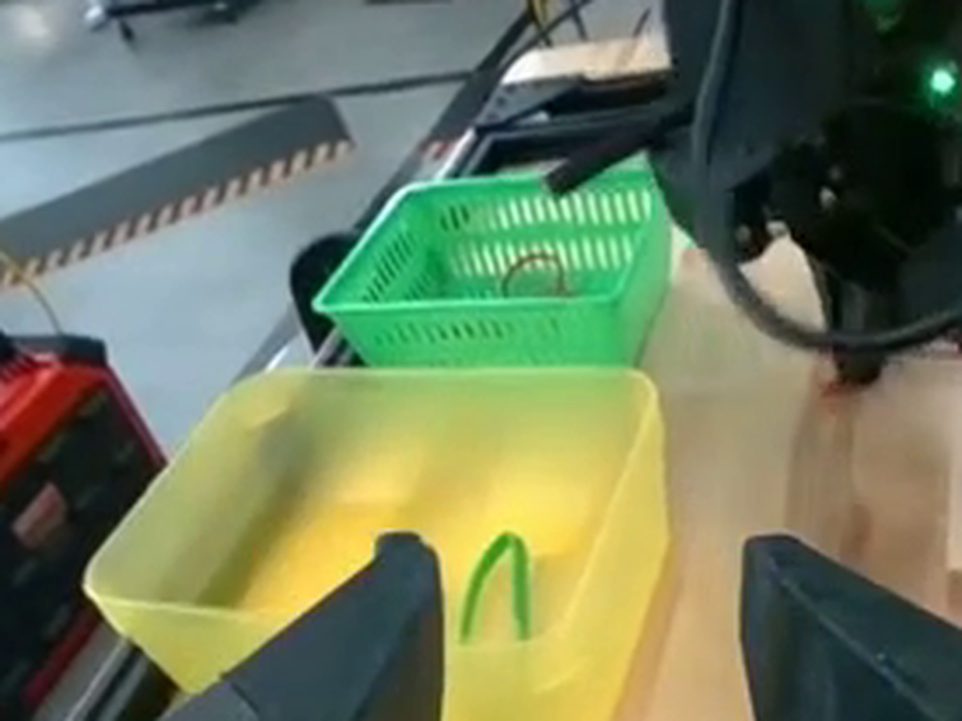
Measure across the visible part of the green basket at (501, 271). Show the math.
Physical span ~ 15.7 cm
Edges: (332, 277), (668, 260)
Span in pixels = sqrt((668 - 332)**2 + (277 - 260)**2) = 336 px
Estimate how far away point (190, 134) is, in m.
3.44
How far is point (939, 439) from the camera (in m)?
0.42
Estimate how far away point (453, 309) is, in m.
0.49
